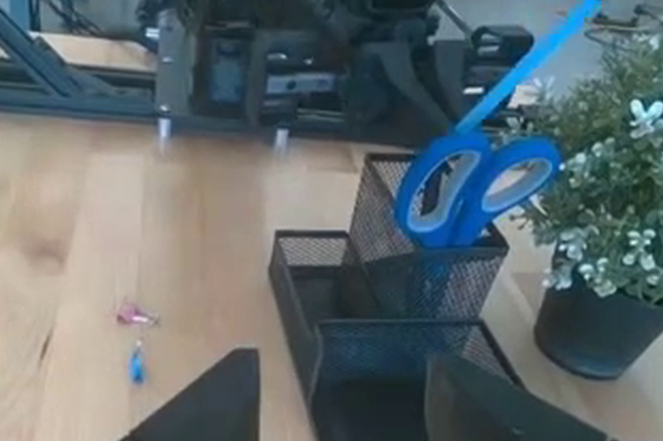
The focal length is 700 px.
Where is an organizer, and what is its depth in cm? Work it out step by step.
Pixel: (365, 348)
Edge pixels: (305, 395), (493, 341)
Span in pixels = √((493 - 305)² + (395 - 341)²) = 196 px
Actual span ≈ 11.6 cm
Depth = focal length · actual span / span in pixels = 700 · 11.6 / 196 = 41.4 cm
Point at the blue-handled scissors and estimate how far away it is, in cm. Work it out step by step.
Pixel: (450, 226)
Edge pixels: (403, 231), (520, 138)
Span in pixels = √((520 - 403)² + (231 - 138)²) = 149 px
Actual span ≈ 7.1 cm
Depth = focal length · actual span / span in pixels = 700 · 7.1 / 149 = 33.4 cm
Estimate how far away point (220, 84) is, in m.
0.61
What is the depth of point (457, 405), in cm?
9.0
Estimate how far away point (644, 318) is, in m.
0.41
